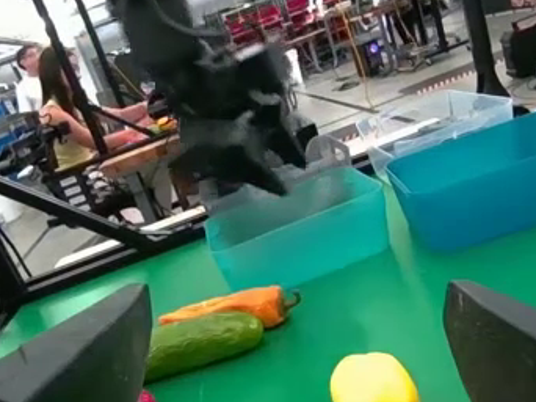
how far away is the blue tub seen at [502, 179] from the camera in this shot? approximately 480 mm
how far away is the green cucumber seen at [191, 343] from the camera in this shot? approximately 454 mm
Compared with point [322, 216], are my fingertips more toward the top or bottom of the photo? bottom
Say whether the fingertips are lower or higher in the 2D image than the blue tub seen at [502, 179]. lower
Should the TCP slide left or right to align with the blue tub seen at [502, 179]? right
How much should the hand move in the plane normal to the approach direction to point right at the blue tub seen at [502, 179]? 232 mm to the right; 72 mm down
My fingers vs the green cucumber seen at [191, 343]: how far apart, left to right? 56 mm to the left
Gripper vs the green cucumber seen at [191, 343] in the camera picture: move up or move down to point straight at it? down
